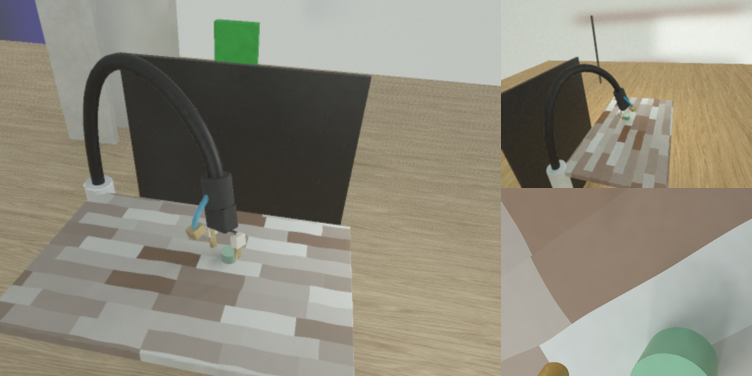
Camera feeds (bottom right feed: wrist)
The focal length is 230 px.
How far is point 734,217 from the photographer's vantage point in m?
0.10

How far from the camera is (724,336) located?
12.3 cm

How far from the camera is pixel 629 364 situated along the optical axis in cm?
15.3

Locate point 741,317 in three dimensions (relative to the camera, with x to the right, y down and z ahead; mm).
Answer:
(61, 19, 116)

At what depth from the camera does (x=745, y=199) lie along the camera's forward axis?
3.94 inches

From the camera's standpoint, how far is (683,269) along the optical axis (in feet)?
0.40

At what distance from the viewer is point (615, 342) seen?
0.15 metres

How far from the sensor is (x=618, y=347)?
0.15 meters

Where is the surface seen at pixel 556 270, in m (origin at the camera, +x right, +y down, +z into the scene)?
(-0.043, -0.008, 0.156)

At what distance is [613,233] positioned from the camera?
133mm

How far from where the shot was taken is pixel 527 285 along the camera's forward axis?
16.9 cm
